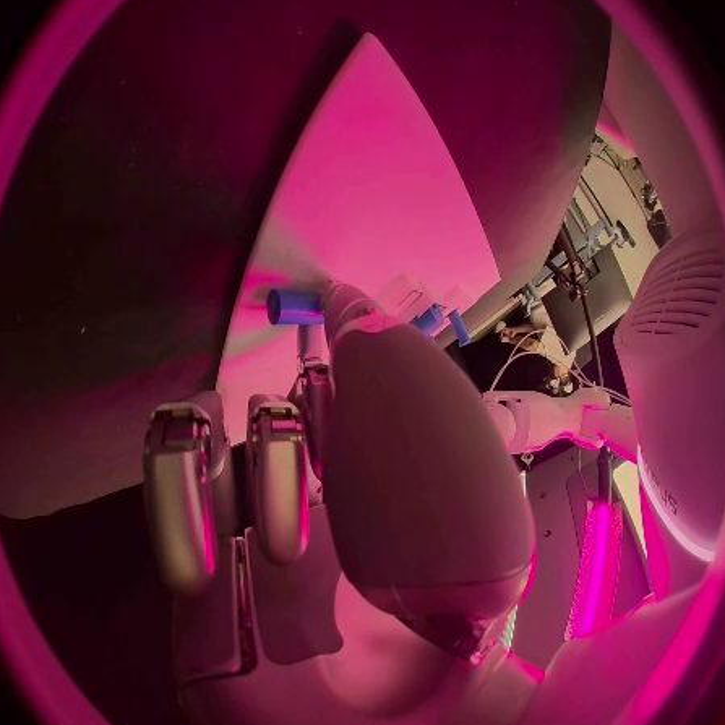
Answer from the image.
Point 534,239 — depth? Use millimeters.
Answer: Depth: 259 mm.
Compare the peg at 294,305 with point 240,203: which one is closer to the camera?
Answer: That's point 240,203.
point 352,211 further than 70 mm from cam
Reply YES or NO.
Answer: YES
Find the distance between point 461,201 and the camera. Use millimeters.
Answer: That's 117 mm.
For my depth test, please say which of point 258,216 and point 328,283 is the farther object.
Answer: The more distant is point 328,283.
does the camera sit more than 46 mm from point 245,283
Reply YES or NO.
Answer: YES
